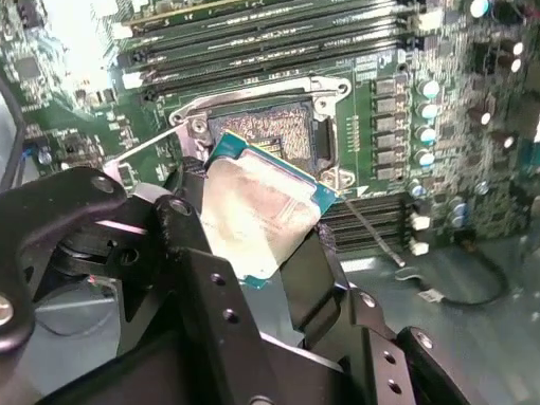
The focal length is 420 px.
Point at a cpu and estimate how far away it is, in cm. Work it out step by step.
Position in the image: (257, 213)
Edge pixels: (204, 177), (300, 244)
Span in the image = √((300 − 204)² + (244 − 177)²) = 117 px
Physical span ≈ 4.2 cm
Distance = focal length × physical span / span in the image = 420 × 4.2 / 117 = 15.1 cm
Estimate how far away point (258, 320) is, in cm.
26.6
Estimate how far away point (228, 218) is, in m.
0.146
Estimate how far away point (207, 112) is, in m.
0.238
